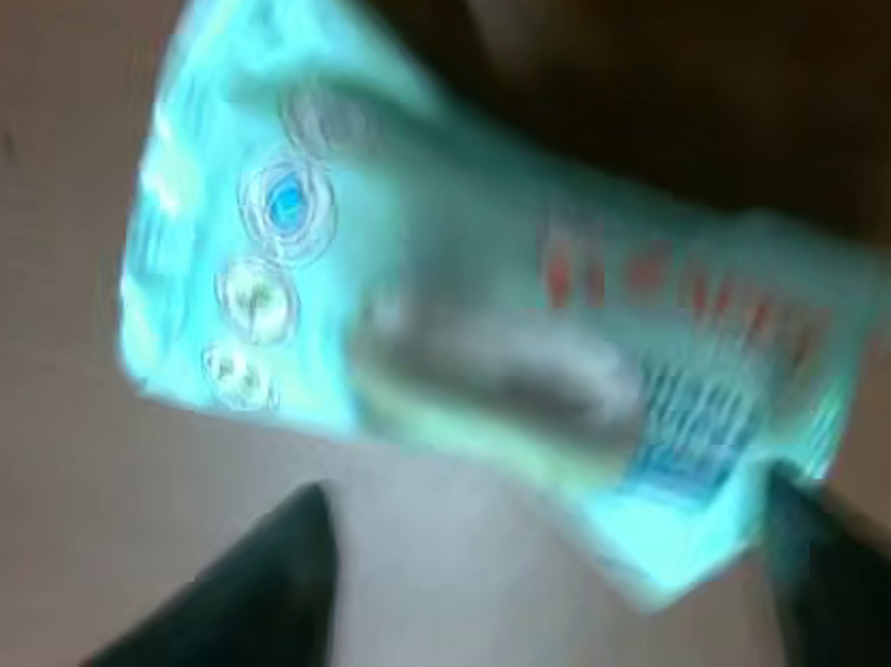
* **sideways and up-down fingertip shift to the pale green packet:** 3 centimeters left, 4 centimeters up.
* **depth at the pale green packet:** 10 centimeters.
